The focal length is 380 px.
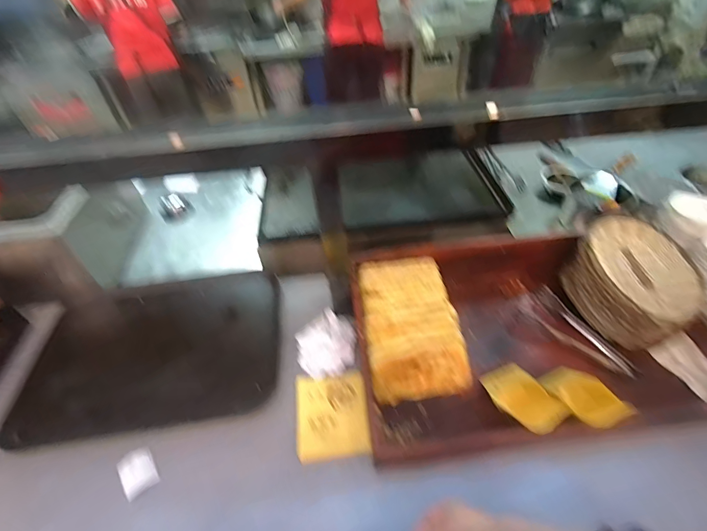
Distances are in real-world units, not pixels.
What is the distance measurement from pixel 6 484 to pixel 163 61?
188.6cm

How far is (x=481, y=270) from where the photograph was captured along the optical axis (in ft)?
2.624

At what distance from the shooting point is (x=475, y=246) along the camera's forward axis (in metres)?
0.805

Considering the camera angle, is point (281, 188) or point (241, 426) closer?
point (241, 426)

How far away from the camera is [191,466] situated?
632 mm

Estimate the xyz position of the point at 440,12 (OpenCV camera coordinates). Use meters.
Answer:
(0.553, -1.599, 2.300)

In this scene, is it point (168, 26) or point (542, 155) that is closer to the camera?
point (542, 155)

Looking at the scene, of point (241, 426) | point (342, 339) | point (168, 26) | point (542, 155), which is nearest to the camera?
point (241, 426)

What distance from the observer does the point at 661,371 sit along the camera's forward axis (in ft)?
2.179

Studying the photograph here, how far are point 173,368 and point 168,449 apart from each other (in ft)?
0.497

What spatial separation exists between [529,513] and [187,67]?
2396 millimetres

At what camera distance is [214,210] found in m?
1.178

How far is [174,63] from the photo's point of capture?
188.5 centimetres

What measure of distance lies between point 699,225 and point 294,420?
81.0 cm

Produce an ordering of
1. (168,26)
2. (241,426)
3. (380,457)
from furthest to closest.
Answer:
(168,26), (241,426), (380,457)

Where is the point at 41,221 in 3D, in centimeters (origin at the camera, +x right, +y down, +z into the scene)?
(-66.1, -9.6, 79.5)

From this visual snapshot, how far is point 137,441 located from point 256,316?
29.5cm

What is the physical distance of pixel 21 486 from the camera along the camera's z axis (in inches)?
24.89

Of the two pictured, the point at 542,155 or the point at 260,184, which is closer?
the point at 260,184

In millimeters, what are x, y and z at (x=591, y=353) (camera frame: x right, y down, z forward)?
(443, 163, 704)

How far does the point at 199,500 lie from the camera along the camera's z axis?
0.604 metres

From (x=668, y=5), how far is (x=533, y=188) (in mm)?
1943

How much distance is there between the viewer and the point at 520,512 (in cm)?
60.7
